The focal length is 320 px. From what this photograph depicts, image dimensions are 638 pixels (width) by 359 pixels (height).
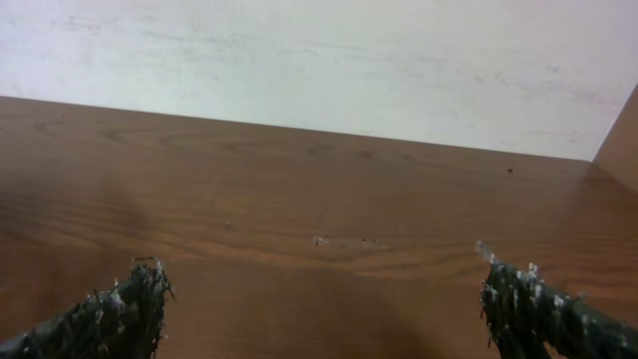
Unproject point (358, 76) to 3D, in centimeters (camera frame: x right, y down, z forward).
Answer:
(7.5, -17.9, 57.0)

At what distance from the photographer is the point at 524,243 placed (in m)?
0.396

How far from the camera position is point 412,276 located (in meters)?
0.330

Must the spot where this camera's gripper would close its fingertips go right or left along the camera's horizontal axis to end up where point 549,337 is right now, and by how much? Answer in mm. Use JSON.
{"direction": "right", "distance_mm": 51}

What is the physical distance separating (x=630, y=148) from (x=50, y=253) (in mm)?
859

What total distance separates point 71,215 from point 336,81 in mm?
433

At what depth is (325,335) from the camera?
265 millimetres

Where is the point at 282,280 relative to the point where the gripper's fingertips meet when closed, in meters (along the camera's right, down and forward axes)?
(-0.031, 0.063, 0.212)

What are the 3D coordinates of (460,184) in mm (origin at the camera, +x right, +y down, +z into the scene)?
(225, 11, 503)

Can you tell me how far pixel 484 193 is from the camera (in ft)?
1.599

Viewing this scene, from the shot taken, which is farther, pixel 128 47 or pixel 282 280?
pixel 128 47

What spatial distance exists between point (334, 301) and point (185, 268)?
5.66 inches

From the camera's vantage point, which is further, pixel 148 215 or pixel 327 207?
pixel 327 207

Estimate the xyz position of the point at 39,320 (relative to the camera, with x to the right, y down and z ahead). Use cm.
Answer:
(-21.4, 11.1, 24.9)

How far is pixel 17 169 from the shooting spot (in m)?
0.412

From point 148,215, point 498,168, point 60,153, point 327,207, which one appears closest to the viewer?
point 148,215

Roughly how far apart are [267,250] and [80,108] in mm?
503

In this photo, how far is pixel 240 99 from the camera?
0.593 m

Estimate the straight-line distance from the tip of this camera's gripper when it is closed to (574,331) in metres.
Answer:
0.060

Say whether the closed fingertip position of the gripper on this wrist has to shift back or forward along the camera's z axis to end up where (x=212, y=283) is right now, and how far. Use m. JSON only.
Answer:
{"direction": "forward", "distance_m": 0.201}

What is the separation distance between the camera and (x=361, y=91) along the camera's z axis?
582mm

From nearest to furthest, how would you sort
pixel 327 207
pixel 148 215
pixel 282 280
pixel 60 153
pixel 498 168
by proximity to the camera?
pixel 282 280
pixel 148 215
pixel 327 207
pixel 60 153
pixel 498 168

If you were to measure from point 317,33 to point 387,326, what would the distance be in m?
0.454

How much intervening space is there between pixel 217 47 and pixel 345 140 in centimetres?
27.4

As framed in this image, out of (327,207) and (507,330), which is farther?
(327,207)

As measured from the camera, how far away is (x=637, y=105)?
565 mm

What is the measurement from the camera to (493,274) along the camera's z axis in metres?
0.092
